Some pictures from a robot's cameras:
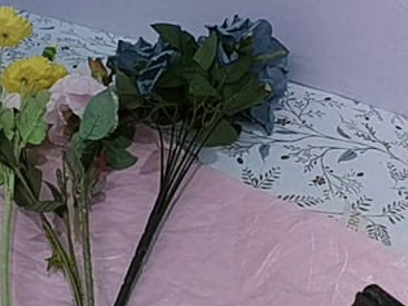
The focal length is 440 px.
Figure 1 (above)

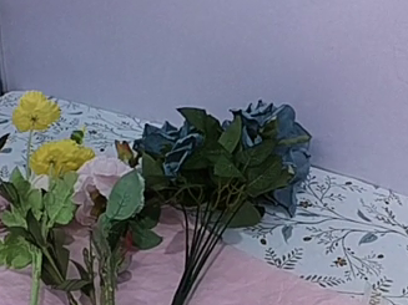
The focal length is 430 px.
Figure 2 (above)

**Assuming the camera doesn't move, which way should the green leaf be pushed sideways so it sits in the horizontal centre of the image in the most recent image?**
right

